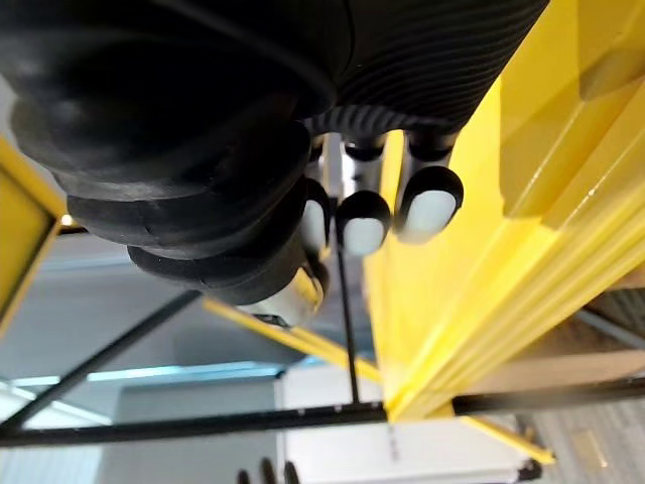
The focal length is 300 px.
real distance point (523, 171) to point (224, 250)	11.5 cm
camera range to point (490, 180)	13.9 cm
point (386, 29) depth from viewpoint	6.3 cm
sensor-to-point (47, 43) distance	3.9 cm
